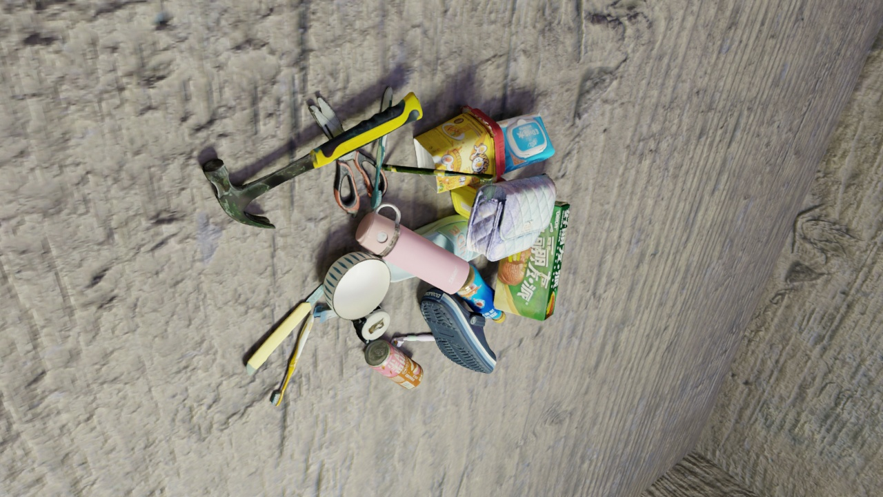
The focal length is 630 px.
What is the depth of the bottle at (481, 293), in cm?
132.9
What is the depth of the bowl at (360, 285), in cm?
105.7
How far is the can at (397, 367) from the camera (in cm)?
125.4
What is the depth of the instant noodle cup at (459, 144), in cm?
105.2
